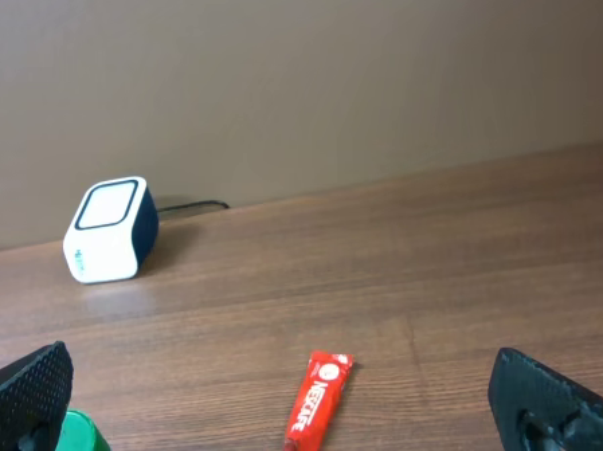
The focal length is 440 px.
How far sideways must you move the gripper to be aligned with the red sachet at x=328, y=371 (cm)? Laterally, the red sachet at x=328, y=371 lies away from the gripper tips by 3.4 cm right.
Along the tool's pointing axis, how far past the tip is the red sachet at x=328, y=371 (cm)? Along the tool axis, the red sachet at x=328, y=371 sits beyond the tool tip by 17.0 cm.
